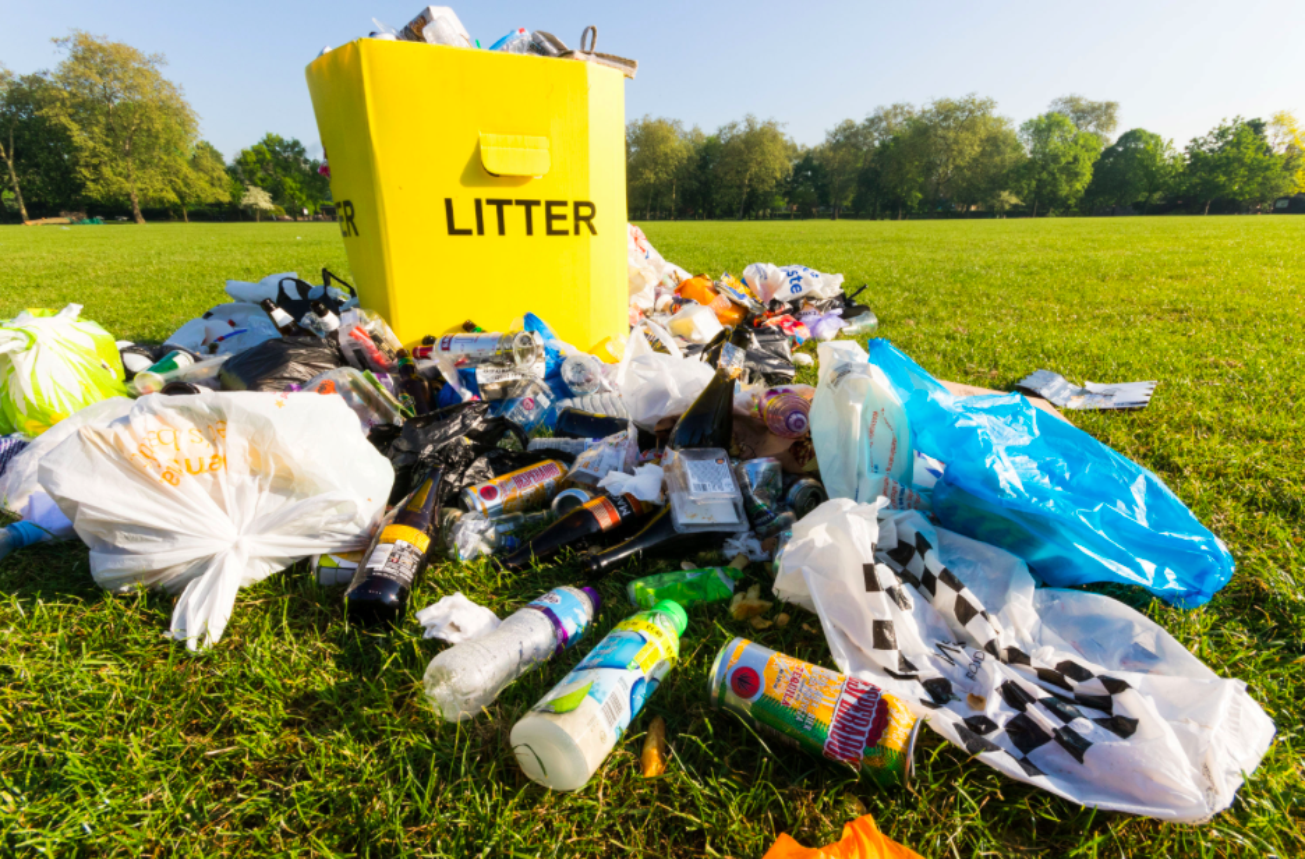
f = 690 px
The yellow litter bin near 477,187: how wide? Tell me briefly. The yellow litter bin near 477,187: about 60.8 cm.
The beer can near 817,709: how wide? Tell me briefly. The beer can near 817,709: about 6.1 cm.
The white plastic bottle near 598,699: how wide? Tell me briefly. The white plastic bottle near 598,699: about 6.0 cm.
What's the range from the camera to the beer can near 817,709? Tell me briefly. 52.3 cm.
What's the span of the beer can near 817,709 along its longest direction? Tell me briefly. About 16.6 cm.
